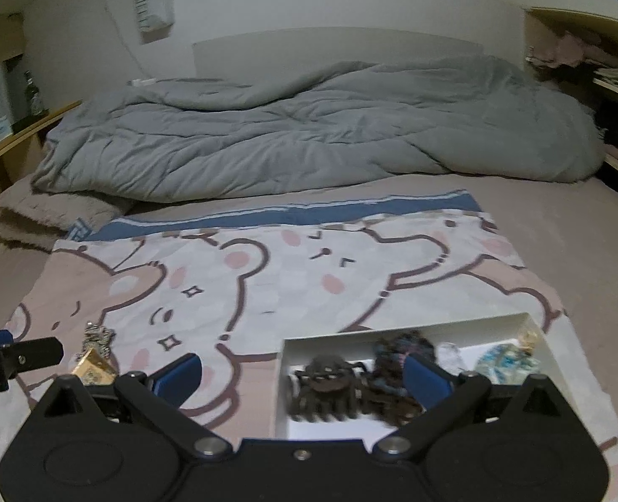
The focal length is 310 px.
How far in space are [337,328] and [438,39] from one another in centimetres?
120.5

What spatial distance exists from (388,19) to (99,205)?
116.8 centimetres

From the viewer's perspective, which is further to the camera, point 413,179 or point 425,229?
point 413,179

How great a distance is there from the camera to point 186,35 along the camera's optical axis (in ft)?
3.036

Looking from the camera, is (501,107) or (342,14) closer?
(501,107)

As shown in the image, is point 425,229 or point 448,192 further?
point 448,192

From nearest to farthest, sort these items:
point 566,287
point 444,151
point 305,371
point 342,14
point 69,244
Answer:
1. point 305,371
2. point 566,287
3. point 69,244
4. point 444,151
5. point 342,14

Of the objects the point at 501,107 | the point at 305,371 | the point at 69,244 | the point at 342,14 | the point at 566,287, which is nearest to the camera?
the point at 305,371

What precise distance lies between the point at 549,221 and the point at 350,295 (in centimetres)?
53.6

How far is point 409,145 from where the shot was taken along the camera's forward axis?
723 millimetres

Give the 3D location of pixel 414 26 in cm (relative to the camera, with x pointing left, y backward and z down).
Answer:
(-40.6, -93.8, -88.6)

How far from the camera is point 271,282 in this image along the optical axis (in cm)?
47.2

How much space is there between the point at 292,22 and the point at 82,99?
3.108 ft

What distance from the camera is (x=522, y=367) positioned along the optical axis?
0.907ft

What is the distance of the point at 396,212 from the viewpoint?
0.598m

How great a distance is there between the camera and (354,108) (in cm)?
82.3

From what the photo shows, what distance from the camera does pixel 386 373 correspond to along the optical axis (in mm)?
283

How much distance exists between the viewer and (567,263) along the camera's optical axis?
0.458m

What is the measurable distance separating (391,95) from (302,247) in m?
0.650

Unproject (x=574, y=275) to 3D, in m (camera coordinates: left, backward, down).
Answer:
(-0.500, -0.432, 0.033)

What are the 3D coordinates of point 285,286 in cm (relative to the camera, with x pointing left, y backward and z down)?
(3.4, -46.4, 5.2)

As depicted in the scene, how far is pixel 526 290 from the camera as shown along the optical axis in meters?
0.377

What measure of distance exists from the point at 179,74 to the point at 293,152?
2.380 ft
